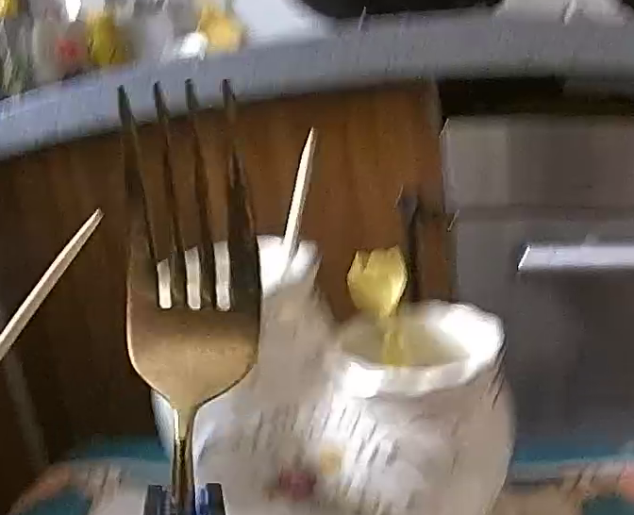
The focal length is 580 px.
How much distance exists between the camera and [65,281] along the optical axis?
551 millimetres

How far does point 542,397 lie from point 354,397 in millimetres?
353

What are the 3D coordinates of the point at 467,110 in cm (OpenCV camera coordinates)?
(13.4, -12.9, 48.5)

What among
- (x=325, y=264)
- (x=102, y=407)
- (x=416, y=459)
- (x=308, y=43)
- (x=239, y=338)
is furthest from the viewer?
(x=102, y=407)

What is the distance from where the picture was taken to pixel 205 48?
3.295 feet

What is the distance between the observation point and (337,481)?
0.240 meters

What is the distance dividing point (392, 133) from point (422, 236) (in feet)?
0.292

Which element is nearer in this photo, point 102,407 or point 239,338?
point 239,338

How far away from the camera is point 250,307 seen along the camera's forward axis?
0.448 feet

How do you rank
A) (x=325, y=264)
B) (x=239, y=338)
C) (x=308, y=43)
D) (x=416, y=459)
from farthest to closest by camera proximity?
(x=325, y=264) → (x=308, y=43) → (x=416, y=459) → (x=239, y=338)

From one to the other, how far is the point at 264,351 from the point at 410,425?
6.9cm

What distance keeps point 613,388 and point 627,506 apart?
9.55 inches

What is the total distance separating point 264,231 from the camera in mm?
513

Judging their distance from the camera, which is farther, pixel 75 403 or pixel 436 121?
pixel 75 403

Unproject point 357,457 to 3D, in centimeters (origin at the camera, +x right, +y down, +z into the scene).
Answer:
(1.9, 8.2, 23.2)

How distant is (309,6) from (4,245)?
497mm

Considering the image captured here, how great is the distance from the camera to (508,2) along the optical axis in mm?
944

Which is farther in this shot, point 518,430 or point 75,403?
point 75,403

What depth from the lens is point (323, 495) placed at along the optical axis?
249 millimetres

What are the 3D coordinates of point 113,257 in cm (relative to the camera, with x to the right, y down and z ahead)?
(-19.4, -0.2, 53.7)

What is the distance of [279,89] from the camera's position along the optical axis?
45.6 cm

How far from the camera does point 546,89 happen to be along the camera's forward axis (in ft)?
1.787

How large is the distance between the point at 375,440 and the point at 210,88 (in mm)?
333
